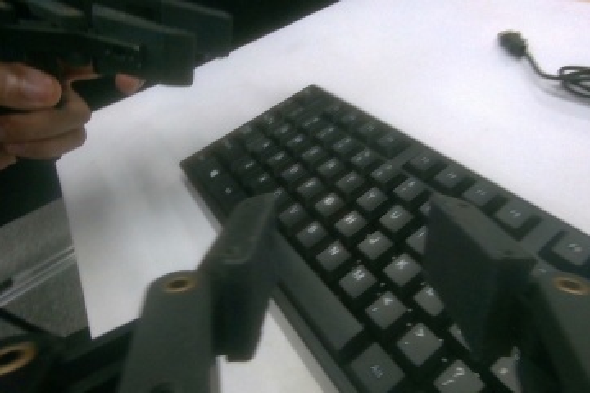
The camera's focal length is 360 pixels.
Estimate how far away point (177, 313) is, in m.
0.060
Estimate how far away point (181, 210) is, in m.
0.250
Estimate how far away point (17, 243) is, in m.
1.213
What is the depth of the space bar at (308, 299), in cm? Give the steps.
Actual span: about 1.6 cm
Endpoints: (298, 309), (325, 285)
Apparent span = sqrt((325 - 298)^2 + (309 - 285)^2) = 36 px
Depth = focal length * actual span / apparent span = 360 * 1.6 / 36 = 16.0 cm
